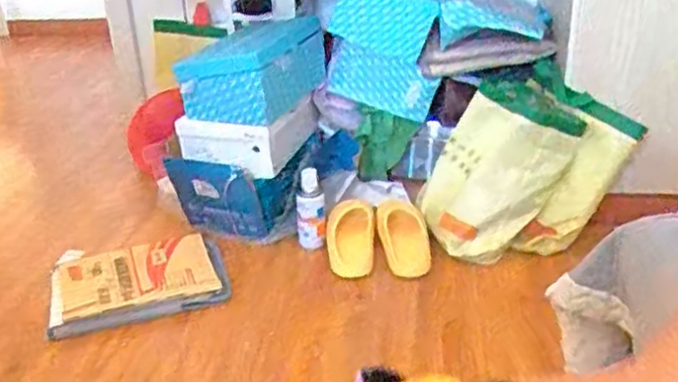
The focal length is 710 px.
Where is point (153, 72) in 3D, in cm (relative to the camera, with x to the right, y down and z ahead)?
(-59.5, -37.9, 227.2)

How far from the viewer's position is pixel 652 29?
148.2 centimetres

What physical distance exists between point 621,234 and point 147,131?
143.2cm

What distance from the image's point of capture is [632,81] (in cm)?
154.3

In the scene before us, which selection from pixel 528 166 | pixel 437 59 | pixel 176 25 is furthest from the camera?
pixel 176 25

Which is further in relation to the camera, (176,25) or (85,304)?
(176,25)

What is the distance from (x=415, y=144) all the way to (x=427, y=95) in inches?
5.07

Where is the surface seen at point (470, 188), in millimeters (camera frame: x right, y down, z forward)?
(279, -5, 1499)

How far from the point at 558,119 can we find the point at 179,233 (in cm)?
85.6

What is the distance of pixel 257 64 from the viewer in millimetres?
1514

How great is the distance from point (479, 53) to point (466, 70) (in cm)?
5.7

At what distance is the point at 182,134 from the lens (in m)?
1.54

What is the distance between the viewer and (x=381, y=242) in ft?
4.97

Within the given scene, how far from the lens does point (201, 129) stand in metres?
1.55

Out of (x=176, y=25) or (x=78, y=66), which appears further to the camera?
(x=78, y=66)

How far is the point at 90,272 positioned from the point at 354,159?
25.30 inches

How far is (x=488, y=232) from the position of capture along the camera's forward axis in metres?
1.49

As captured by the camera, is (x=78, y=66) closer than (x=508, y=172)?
No

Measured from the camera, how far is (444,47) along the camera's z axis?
1578 millimetres

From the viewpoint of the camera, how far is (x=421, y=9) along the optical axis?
1.57 metres

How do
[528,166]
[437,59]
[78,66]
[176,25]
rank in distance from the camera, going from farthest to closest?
1. [78,66]
2. [176,25]
3. [437,59]
4. [528,166]

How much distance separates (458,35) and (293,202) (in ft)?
1.71

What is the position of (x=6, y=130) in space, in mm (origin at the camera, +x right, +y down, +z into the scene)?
(-1208, -221, 2572)
